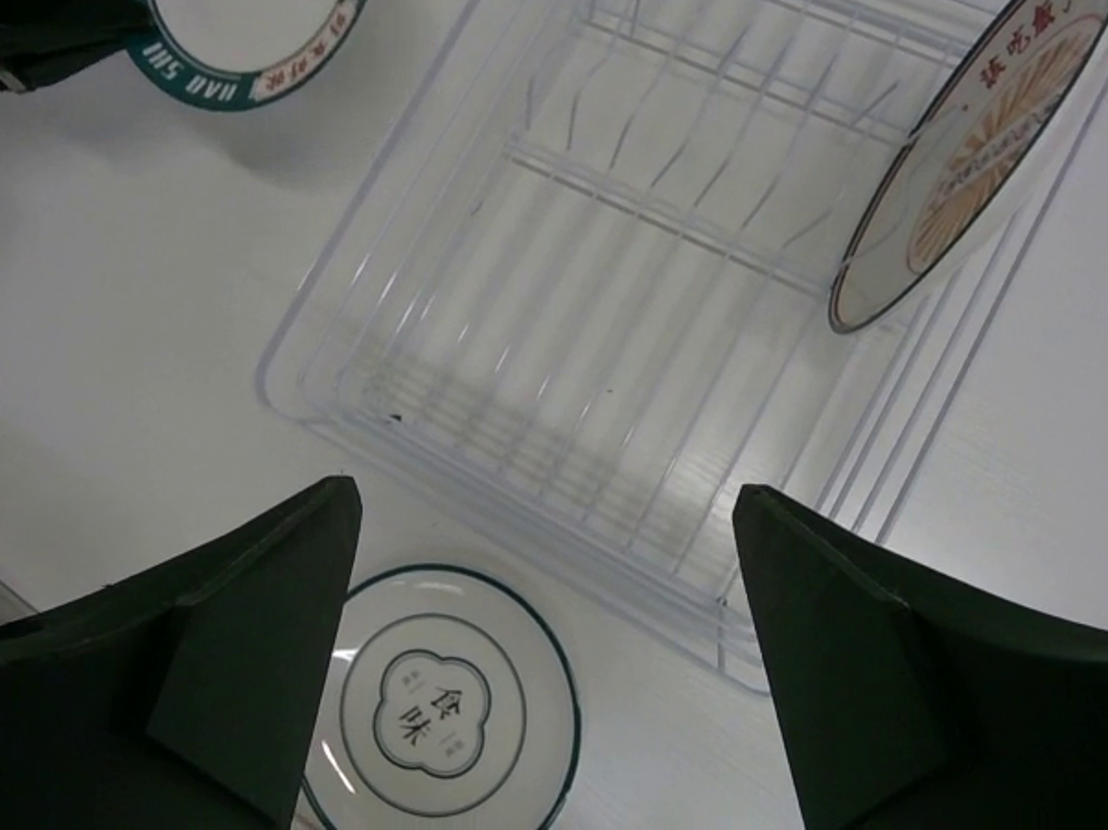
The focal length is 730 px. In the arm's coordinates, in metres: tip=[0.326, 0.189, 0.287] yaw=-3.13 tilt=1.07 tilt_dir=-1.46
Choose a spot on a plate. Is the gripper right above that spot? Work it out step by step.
Plate: pixel (1026, 83)
Spot straight below the gripper: (635, 533)
Gap right in the image ≈ 0.190 m
Gap up in the image ≈ 0.194 m
Image right, in the arm's axes = (cos(yaw), sin(yaw)) = (cos(-3.13), sin(-3.13)) = (-1.000, -0.012)
Image up, in the arm's axes = (-sin(yaw), cos(yaw)) = (0.012, -1.000)
Move = gap right × image right + gap up × image up = 0.190 × (-1.000, -0.012) + 0.194 × (0.012, -1.000) = (-0.188, -0.196) m
Goal = tip + move = (0.326, 0.189) + (-0.188, -0.196) = (0.138, -0.007) m
Length of the move = √((-0.188)² + (-0.196)²) = 0.272 m
Lined up (within 0.02 m)? 0.272 ≥ 0.02, so no
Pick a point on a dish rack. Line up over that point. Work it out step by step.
Dish rack: pixel (560, 315)
Spot straight below the gripper: (635, 533)
Gap right in the image ≈ -0.043 m
Gap up in the image ≈ 0.139 m
Image right, in the arm's axes = (cos(yaw), sin(yaw)) = (cos(-3.13), sin(-3.13)) = (-1.000, -0.012)
Image up, in the arm's axes = (-sin(yaw), cos(yaw)) = (0.012, -1.000)
Move = gap right × image right + gap up × image up = -0.043 × (-1.000, -0.012) + 0.139 × (0.012, -1.000) = (0.045, -0.138) m
Goal = tip + move = (0.326, 0.189) + (0.045, -0.138) = (0.371, 0.051) m
Length of the move = √(0.045² + (-0.138)²) = 0.145 m
Lined up before moving (within 0.02 m)? 0.145 ≥ 0.02, so no
